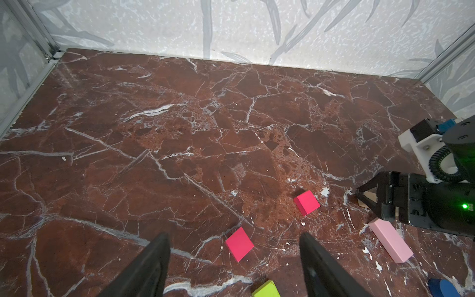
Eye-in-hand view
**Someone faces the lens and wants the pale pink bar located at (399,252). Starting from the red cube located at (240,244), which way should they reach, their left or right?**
Left.

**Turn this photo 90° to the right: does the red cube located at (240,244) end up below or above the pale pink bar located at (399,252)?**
Above.

